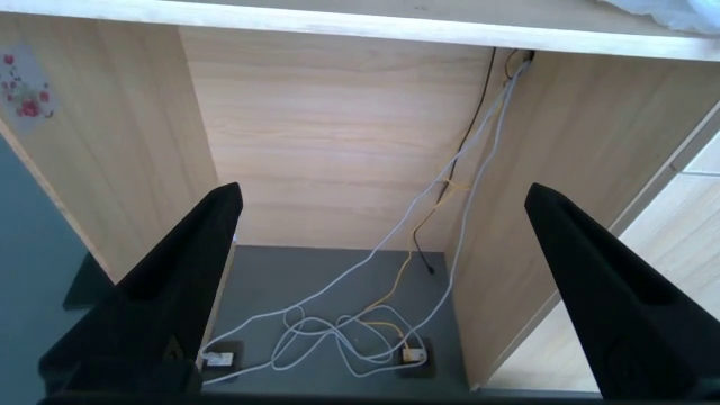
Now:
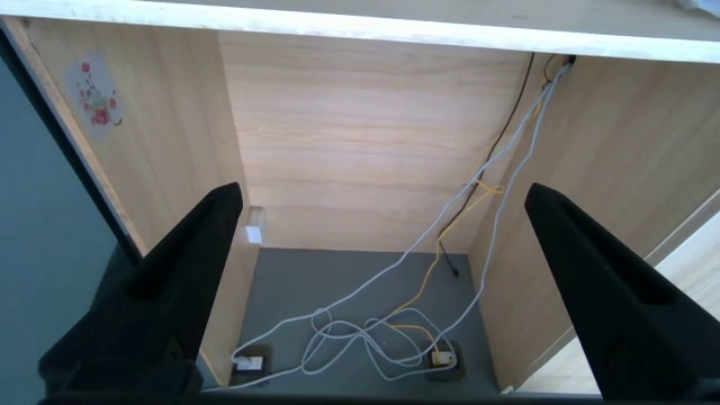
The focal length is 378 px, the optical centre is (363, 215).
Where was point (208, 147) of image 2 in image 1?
[168, 143]
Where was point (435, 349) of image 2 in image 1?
[405, 345]
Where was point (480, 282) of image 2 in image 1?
[450, 279]
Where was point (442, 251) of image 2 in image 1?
[417, 249]
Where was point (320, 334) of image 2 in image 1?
[291, 331]
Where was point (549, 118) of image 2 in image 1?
[512, 115]
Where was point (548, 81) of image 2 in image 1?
[509, 78]
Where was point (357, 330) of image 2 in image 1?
[329, 327]
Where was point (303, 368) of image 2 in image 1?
[272, 364]
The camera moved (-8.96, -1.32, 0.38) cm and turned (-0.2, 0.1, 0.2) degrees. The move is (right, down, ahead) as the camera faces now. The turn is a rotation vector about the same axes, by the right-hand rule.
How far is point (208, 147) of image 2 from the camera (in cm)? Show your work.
Match in image 1: (168, 143)
Lens distortion: small
With the camera's turn undone = (168, 143) rotated by (0.2, -0.1, -0.2) degrees = (167, 142)
Shift in x = 167 - 208 = -41 px
Pixels from centre = 167 - 363 = -196 px
Depth = (focal length * move right - pixels from centre * move ahead) / shift = (378 * (-8.96) - (-196) * 0.38) / (-41) = (-3386.88 - (-74.48)) / (-41) = -3312.4 / (-41) = 80.8 cm
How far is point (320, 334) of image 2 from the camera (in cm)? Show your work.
Match in image 1: (291, 331)
Lens distortion: small
With the camera's turn undone = (291, 331) rotated by (0.2, -0.1, -0.2) degrees = (291, 330)
Shift in x = 291 - 320 = -29 px
Pixels from centre = 291 - 363 = -72 px
Depth = (focal length * move right - pixels from centre * move ahead) / shift = (378 * (-8.96) - (-72) * 0.38) / (-29) = (-3386.88 - (-27.36)) / (-29) = -3359.52 / (-29) = 115.8 cm
